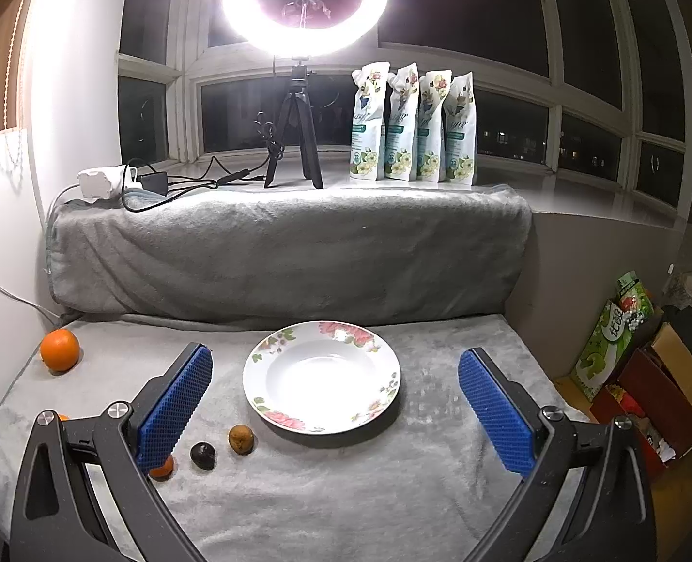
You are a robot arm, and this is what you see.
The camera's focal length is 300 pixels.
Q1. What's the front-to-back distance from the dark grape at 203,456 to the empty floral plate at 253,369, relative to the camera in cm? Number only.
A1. 10.0

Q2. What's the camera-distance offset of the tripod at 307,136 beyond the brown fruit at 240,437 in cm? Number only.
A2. 16.0

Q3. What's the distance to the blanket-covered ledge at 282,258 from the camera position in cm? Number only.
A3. 38.0

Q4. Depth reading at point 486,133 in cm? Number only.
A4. 106.2

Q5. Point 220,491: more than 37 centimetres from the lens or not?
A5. nope

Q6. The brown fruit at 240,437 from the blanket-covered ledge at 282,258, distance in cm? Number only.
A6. 22.6

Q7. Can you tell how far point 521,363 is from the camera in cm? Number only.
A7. 35.8

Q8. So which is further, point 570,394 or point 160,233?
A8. point 570,394

